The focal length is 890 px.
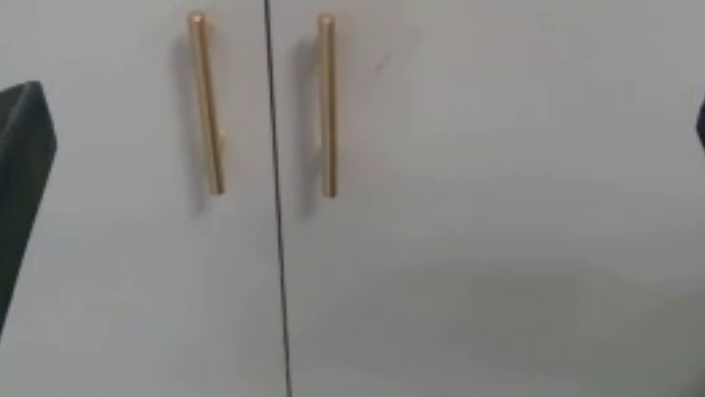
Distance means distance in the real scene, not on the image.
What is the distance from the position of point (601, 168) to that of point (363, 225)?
178 mm

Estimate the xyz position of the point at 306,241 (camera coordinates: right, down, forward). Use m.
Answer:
(-0.037, 0.033, 0.685)

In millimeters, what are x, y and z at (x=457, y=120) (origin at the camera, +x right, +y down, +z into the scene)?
(71, -54, 602)

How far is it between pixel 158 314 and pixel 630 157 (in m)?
0.401

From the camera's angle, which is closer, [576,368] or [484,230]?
[484,230]

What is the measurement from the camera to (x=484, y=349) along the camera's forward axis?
77.9cm

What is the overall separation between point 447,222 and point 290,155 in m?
0.133

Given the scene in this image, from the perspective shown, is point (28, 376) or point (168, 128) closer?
point (168, 128)

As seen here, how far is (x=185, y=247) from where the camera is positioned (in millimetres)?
689

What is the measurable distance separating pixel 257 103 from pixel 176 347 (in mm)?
283

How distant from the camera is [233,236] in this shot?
0.683 meters

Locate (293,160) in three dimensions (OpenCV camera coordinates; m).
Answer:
(-0.043, -0.027, 0.628)

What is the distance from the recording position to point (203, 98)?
551 millimetres

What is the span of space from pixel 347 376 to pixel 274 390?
0.071 metres

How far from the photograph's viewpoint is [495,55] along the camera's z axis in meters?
0.566

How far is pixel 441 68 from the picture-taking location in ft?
1.880

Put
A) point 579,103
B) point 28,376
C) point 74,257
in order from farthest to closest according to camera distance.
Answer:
point 28,376, point 74,257, point 579,103

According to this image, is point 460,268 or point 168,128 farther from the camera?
point 460,268

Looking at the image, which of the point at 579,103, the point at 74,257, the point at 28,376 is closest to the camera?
the point at 579,103

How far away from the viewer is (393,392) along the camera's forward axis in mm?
826

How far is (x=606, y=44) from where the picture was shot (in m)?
0.560

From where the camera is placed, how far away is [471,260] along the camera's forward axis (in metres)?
0.702

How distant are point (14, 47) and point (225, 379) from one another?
0.380 meters
